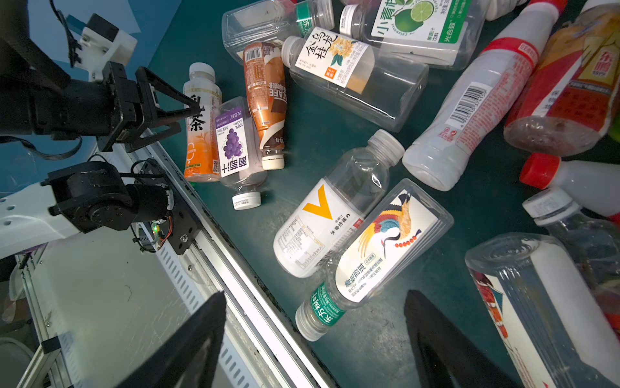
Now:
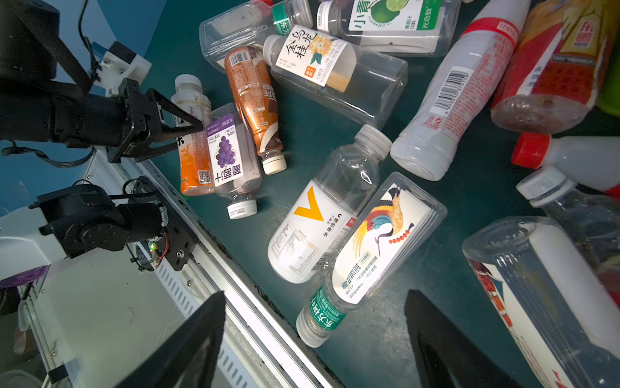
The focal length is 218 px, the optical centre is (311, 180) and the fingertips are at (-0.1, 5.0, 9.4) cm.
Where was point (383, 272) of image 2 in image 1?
[387, 274]
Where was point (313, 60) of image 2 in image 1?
[334, 62]
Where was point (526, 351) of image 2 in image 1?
[519, 363]
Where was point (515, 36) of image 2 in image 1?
[535, 58]
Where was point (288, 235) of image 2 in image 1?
[295, 229]
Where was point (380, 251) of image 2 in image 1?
[386, 253]
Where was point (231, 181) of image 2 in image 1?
[237, 172]
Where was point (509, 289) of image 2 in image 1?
[509, 302]
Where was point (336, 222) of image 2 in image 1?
[344, 222]
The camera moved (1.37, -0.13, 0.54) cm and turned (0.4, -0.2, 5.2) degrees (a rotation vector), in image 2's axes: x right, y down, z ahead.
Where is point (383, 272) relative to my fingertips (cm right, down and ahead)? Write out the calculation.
In image 1: (387, 274)
Lens distortion: small
With the camera's turn undone = (387, 274) rotated by (-0.4, 0.2, -5.2) degrees = (396, 269)
Shift in x = 396 - 383 = 13 px
Pixels from centre = 396 - 311 = 85 px
Depth = (focal length * move right - pixels from centre * move ahead) / shift = (218 * 1.37 - 85 * 0.54) / 13 = (298.66 - 45.9) / 13 = 252.76 / 13 = 19.4 cm
Right of the camera ≈ 6.5 cm
Down from the camera ≈ 7.7 cm
Offset = (right, down, depth) - fingertips = (6.5, 7.7, 19.4) - (-0.1, 5.0, 9.4) = (6.6, 2.7, 10.0) cm
Between the fingers? no
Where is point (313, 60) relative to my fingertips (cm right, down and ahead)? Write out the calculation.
In image 1: (334, 62)
Lens distortion: small
With the camera's turn undone = (334, 62) rotated by (-0.4, 0.2, -5.2) degrees = (324, 62)
Shift in x = 324 - 313 = 11 px
Pixels from centre = 324 - 311 = 13 px
Depth = (focal length * move right - pixels from centre * move ahead) / shift = (218 * 1.37 - 13 * 0.54) / 11 = (298.66 - 7.02) / 11 = 291.64 / 11 = 26.5 cm
Right of the camera ≈ 0.2 cm
Down from the camera ≈ -13.6 cm
Offset = (right, down, depth) - fingertips = (0.2, -13.6, 26.5) - (-0.1, 5.0, 9.4) = (0.3, -18.6, 17.1) cm
Between the fingers? no
